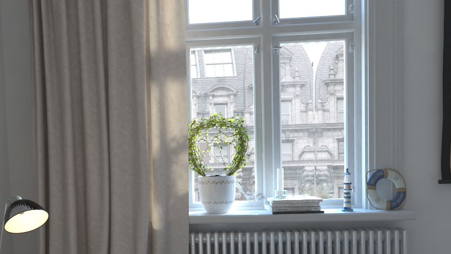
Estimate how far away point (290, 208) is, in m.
2.705
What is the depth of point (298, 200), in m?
2.700
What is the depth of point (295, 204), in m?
2.698
